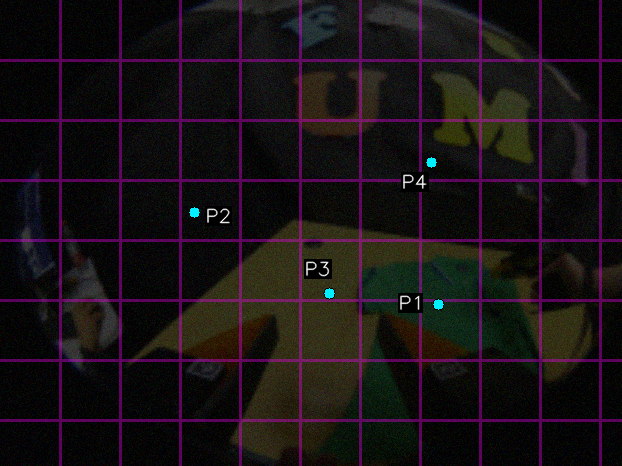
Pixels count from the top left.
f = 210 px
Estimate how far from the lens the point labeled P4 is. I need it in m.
0.487 m.
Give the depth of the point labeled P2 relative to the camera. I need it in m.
0.631 m.
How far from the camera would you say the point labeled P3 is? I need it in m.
0.388 m.
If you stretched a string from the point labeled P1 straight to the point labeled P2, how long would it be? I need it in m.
0.760 m.
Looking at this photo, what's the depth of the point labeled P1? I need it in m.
0.332 m.
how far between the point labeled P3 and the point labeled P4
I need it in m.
0.484 m.
